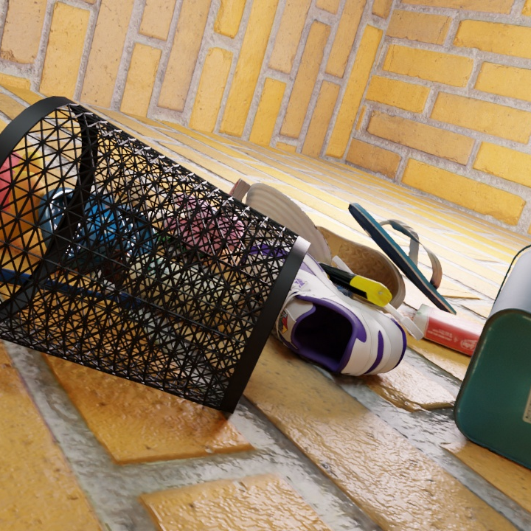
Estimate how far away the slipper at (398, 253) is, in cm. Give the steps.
Edges: (357, 203), (455, 314)
True size across the line of sight: about 23.0 cm
Size in pixels = sqrt((455 - 357)^2 + (314 - 203)^2) = 148 px
Focal length: about 680 px
Distance from the camera = focal length * true size / size in pixels = 680 * 23.0 / 148 = 105.7 cm
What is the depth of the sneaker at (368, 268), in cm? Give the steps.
Edges: (318, 226), (404, 297)
True size across the line of sight: about 18.1 cm
Size in pixels = sqrt((404 - 318)^2 + (297 - 226)^2) = 112 px
Distance from the camera = focal length * true size / size in pixels = 680 * 18.1 / 112 = 109.9 cm
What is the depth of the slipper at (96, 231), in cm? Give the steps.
Edges: (38, 219), (154, 239)
True size across the line of sight: about 15.0 cm
Size in pixels = sqrt((154 - 38)^2 + (239 - 219)^2) = 118 px
Distance from the camera = focal length * true size / size in pixels = 680 * 15.0 / 118 = 86.4 cm
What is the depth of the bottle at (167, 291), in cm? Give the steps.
Edges: (111, 254), (245, 299)
True size across the line of sight: about 16.3 cm
Size in pixels = sqrt((245 - 111)^2 + (299 - 254)^2) = 141 px
Distance from the camera = focal length * true size / size in pixels = 680 * 16.3 / 141 = 78.6 cm
